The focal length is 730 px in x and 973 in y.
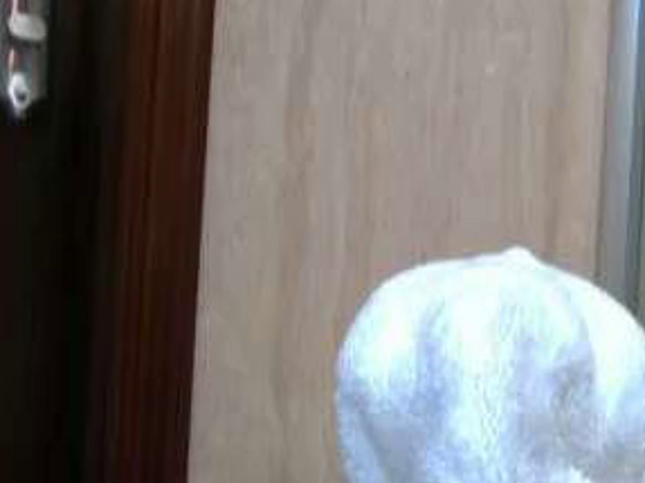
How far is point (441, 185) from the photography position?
0.741 metres

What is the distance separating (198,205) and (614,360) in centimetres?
42.7

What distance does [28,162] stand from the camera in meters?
0.666

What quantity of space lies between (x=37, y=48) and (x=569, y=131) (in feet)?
1.782

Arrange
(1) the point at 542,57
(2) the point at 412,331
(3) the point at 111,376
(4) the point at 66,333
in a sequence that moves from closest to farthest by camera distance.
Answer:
(2) the point at 412,331, (3) the point at 111,376, (4) the point at 66,333, (1) the point at 542,57

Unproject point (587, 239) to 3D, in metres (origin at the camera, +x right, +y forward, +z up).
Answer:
(0.313, 0.839, 0.003)

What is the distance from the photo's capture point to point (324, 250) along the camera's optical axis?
2.238ft

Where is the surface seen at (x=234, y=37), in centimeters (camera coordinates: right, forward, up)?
(-7.1, 65.1, 12.8)

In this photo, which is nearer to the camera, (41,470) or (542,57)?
(41,470)

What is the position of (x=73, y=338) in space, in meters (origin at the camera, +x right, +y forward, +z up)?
(-0.203, 0.642, -0.061)

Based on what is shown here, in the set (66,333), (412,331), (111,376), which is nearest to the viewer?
(412,331)

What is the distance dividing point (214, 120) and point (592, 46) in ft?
1.529

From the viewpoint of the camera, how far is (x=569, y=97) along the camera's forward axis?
0.827 meters

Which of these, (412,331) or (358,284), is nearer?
(412,331)

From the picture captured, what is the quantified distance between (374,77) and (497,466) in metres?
0.526

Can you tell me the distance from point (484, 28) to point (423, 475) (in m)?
0.612

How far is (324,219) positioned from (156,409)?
0.196 meters

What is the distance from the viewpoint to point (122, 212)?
0.602 metres

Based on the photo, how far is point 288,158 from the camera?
2.195 ft

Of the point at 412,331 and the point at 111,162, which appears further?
the point at 111,162

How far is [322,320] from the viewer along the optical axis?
67.9 centimetres

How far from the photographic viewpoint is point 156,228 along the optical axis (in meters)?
0.599

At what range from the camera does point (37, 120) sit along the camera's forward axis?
0.668m
